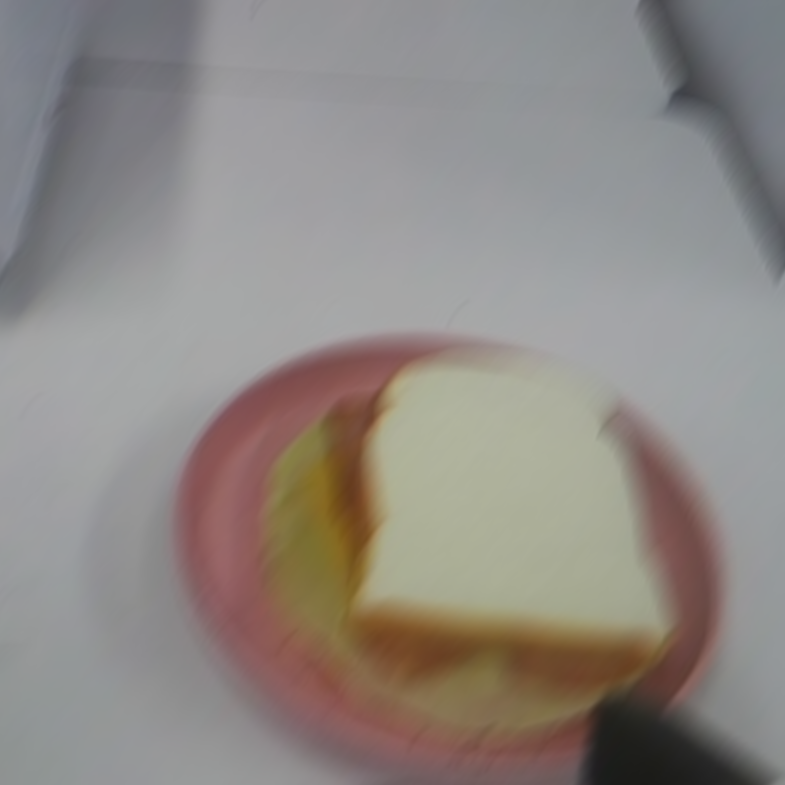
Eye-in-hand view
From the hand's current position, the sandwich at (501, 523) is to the right.
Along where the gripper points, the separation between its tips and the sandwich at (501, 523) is 26.1 cm.
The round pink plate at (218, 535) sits 32.0 cm from the gripper's fingertips.
